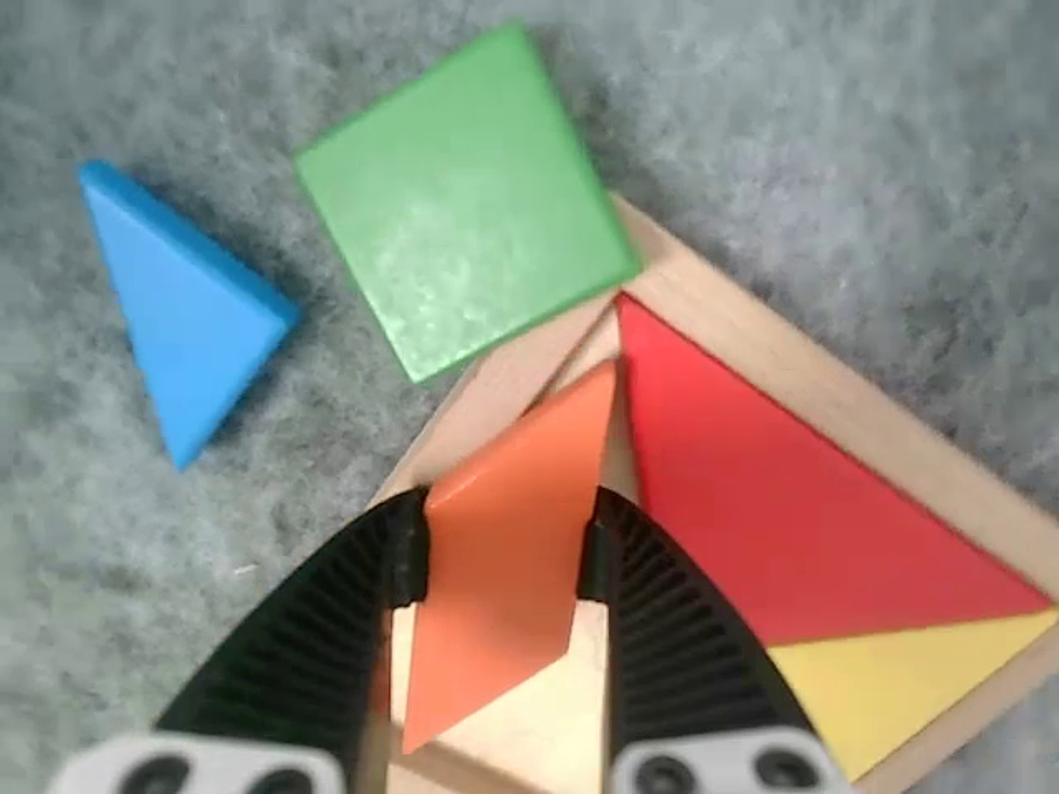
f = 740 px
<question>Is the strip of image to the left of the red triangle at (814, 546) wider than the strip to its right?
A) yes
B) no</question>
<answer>A)</answer>
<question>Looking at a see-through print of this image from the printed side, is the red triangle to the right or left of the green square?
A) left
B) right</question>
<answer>B)</answer>
